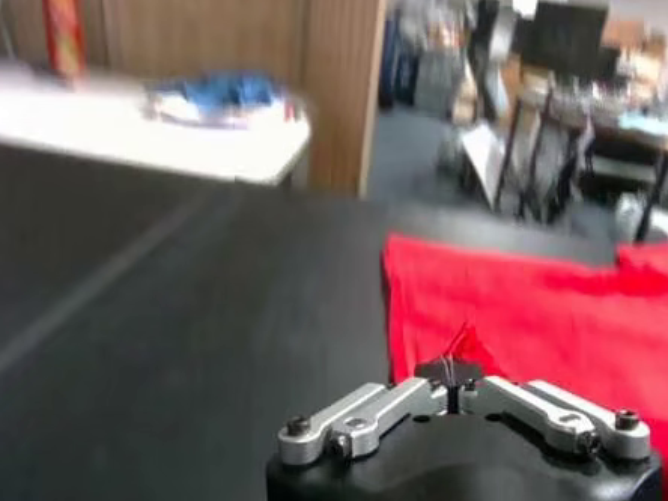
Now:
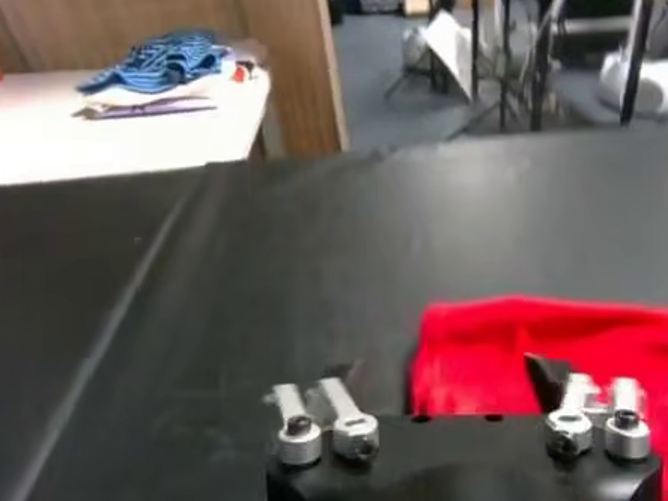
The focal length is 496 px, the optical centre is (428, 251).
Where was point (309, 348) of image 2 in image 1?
[275, 331]
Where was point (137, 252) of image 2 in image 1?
[152, 224]
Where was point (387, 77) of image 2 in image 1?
[420, 169]
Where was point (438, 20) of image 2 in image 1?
[478, 130]
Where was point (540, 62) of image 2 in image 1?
[562, 188]
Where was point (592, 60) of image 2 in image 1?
[611, 199]
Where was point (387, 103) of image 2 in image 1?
[414, 190]
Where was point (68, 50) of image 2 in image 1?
[147, 65]
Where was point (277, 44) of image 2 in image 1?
[326, 107]
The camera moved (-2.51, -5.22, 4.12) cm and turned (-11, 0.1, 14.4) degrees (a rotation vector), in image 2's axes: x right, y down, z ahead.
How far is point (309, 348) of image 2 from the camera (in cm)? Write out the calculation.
In image 1: (275, 331)
Lens distortion: small
Corrected for the turn = (275, 331) rotated by (11, -0.1, -14.4) degrees = (289, 271)
Parallax in y = 271 − 348 = -77 px
Pixels from centre = 271 − 251 = 20 px
Depth = (focal length × move down − pixels from centre × move ahead) ÷ parallax = (496 × (-5.22) − 20 × 4.12) ÷ (-77) = (-2589.12 − 82.4) ÷ (-77) = -2671.52 ÷ (-77) = 34.7 cm
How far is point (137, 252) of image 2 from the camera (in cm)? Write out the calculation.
In image 1: (152, 224)
Lens distortion: small
Corrected for the turn = (152, 224) rotated by (11, -0.1, -14.4) degrees = (137, 199)
Parallax in y = 199 − 252 = -53 px
Pixels from centre = 199 − 251 = -52 px
Depth = (focal length × move down − pixels from centre × move ahead) ÷ parallax = (496 × (-5.22) − (-52) × 4.12) ÷ (-53) = (-2589.12 − (-214.24)) ÷ (-53) = -2374.88 ÷ (-53) = 44.8 cm
